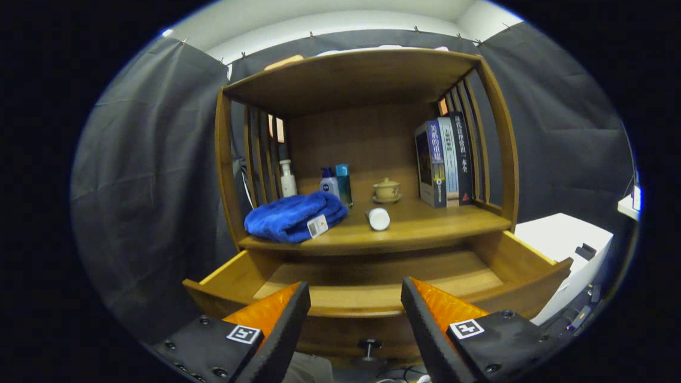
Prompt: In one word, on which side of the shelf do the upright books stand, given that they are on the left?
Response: Right

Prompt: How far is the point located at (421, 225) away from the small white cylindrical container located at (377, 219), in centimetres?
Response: Best guess: 8.8 centimeters.

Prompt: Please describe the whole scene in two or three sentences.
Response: A wooden shelf unit stands in front of dark curtains, with a folded blue towel and several bottles on the left, a small lidded vessel and a white cylindrical object near the middle, and upright books on the right. Below the shelf, a wide wooden drawer is pulled open and appears empty. Two black and orange gripper fingers with square black-and-white markers extend into the foreground.

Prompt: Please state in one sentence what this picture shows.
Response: The picture shows a wide-angle view of a wooden shelf unit with an open drawer, holding a blue towel, bottles, a small lidded vessel, a white cylindrical object and books, with two gripper fingers in the foreground.

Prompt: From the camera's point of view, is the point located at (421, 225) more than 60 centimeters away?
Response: no

